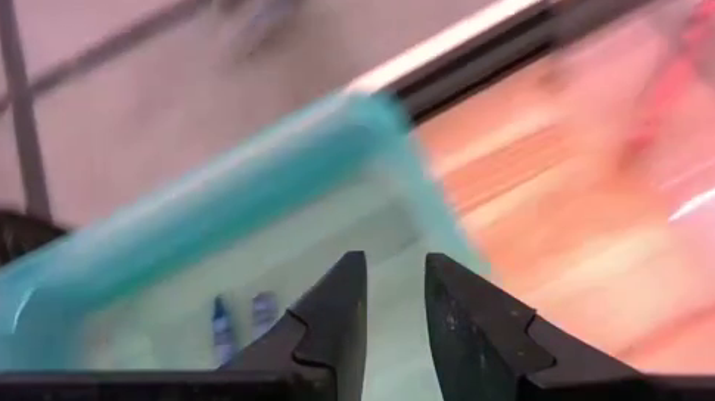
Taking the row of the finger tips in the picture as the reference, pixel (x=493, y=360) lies below it.
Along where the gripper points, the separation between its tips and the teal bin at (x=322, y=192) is 13.3 cm.
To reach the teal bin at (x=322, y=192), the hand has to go left.
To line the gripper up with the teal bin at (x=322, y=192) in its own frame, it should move 2.7 cm to the left and 2.9 cm down.
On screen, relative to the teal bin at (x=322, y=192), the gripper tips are lower.
